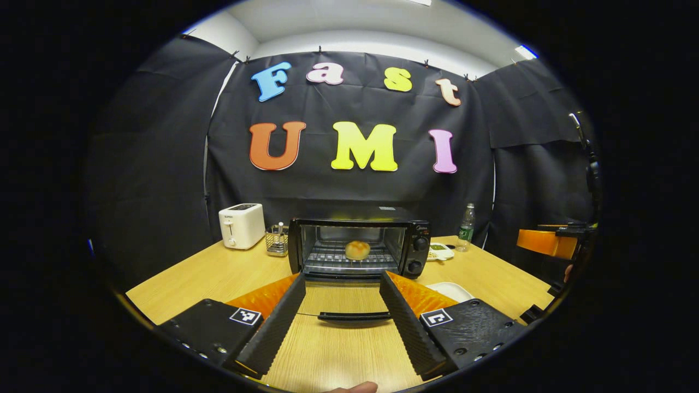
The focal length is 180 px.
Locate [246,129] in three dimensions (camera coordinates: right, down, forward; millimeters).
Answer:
(-524, -426, 730)

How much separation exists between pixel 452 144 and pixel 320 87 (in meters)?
0.82

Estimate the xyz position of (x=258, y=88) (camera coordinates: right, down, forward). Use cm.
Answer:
(-51.7, -74.2, 71.3)

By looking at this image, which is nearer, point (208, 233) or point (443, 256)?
point (443, 256)

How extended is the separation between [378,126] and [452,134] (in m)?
0.44

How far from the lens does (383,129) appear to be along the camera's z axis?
808mm

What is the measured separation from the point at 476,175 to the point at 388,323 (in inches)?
38.99

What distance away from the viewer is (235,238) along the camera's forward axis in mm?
496

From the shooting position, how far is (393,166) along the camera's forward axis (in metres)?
0.83

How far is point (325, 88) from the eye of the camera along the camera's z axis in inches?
30.39

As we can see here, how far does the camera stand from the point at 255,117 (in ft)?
2.42

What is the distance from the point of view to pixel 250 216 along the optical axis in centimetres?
55.0

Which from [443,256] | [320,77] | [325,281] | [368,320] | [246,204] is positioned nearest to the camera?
[368,320]

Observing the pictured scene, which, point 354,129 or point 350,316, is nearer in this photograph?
point 350,316

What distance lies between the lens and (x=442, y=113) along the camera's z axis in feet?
2.61

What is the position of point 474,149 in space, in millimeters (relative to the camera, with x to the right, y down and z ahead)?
(755, -347, 788)

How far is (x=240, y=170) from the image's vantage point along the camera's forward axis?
2.425 feet

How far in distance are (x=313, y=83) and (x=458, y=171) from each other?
991 mm

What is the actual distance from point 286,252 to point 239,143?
0.67 meters

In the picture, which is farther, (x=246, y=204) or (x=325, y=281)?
(x=246, y=204)

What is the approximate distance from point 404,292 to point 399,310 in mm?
17

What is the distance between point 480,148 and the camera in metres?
0.78

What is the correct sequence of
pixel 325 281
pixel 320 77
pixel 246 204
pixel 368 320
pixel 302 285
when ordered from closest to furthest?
pixel 302 285 → pixel 368 320 → pixel 325 281 → pixel 246 204 → pixel 320 77
